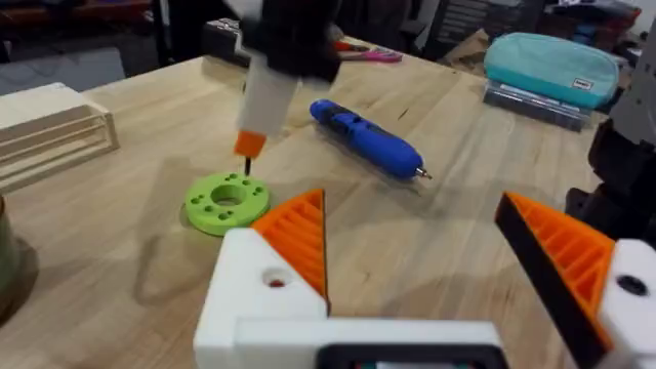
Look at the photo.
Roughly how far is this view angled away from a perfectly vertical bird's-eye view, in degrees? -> 53 degrees
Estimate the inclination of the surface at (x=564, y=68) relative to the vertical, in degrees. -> 46 degrees
